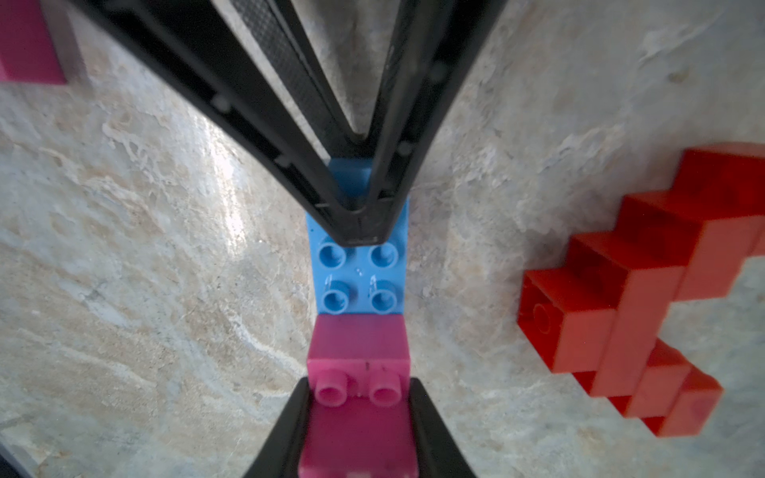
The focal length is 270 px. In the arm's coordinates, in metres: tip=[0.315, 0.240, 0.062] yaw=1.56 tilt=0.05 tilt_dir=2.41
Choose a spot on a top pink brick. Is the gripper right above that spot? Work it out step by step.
Top pink brick: pixel (358, 438)
Spot straight below the gripper: (364, 299)
Gap right in the picture ≈ -0.003 m
Gap up in the picture ≈ 0.006 m (measured in the arm's xy plane; from this camera angle, the point appears below the landing spot)
Picture right, in the arm's axes = (cos(yaw), sin(yaw)) = (cos(1.56), sin(1.56)) = (0.011, 1.000)
Picture up, in the arm's axes = (-sin(yaw), cos(yaw)) = (-1.000, 0.011)
Move = gap right · picture right + gap up · picture up = -0.003 · (0.011, 1.000) + 0.006 · (-1.000, 0.011) = (-0.006, -0.003) m
New position = tip + move = (0.315, 0.240) + (-0.006, -0.003) = (0.309, 0.237) m
Distance to move = √((-0.006)² + (-0.003)²) = 0.007 m
Lined up (within 0.02 m)? 0.007 < 0.02, so yes
